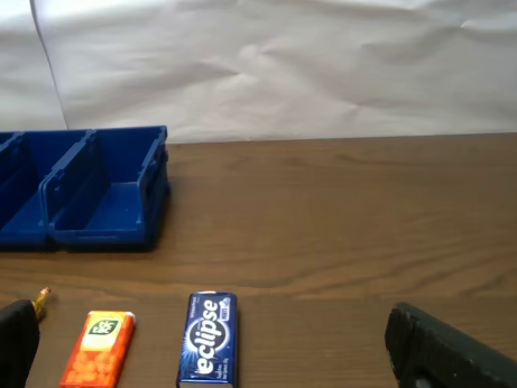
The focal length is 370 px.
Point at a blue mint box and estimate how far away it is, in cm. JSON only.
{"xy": [209, 356], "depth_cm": 24.8}
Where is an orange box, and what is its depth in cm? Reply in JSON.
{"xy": [97, 359], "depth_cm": 26.0}
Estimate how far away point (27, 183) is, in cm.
48.2
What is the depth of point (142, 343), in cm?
28.8
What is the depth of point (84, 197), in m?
0.425
